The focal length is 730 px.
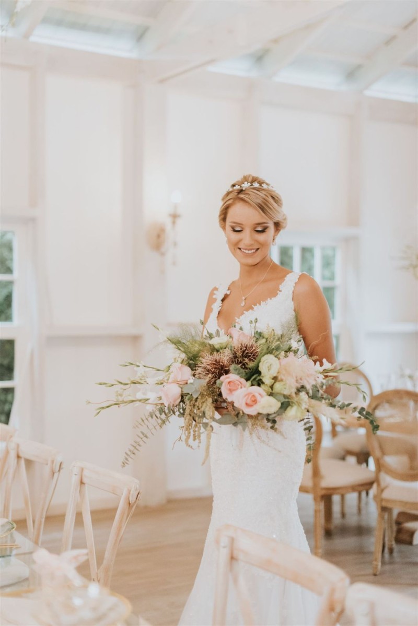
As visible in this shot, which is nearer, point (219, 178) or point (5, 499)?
point (5, 499)

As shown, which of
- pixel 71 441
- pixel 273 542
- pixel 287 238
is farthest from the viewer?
pixel 287 238

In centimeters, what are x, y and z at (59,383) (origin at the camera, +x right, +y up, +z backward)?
(-113, -53, -552)

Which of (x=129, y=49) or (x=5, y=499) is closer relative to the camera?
(x=5, y=499)

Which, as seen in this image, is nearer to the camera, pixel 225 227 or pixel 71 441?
pixel 225 227

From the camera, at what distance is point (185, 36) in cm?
536

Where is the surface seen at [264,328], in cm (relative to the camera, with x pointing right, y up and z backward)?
(19, -5, -248)

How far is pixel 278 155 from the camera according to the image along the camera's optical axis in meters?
6.41

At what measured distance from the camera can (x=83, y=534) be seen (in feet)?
16.0

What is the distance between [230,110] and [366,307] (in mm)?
2249

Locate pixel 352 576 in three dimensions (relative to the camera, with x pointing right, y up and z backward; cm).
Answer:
(83, -152, -420)

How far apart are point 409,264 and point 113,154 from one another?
8.62ft

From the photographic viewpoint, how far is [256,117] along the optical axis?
6.13 m

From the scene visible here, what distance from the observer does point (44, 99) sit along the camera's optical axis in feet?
17.5

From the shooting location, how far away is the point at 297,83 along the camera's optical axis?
21.5ft

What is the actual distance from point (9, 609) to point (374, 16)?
5577mm

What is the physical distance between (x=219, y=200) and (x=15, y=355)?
2.10m

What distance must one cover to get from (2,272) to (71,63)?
165 cm

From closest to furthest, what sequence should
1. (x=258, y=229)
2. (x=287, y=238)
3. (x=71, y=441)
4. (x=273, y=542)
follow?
1. (x=273, y=542)
2. (x=258, y=229)
3. (x=71, y=441)
4. (x=287, y=238)

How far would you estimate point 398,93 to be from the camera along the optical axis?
23.2ft

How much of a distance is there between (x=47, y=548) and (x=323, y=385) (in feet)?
9.77

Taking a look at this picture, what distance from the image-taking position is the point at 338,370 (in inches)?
86.2

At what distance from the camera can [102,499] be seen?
5.64 m
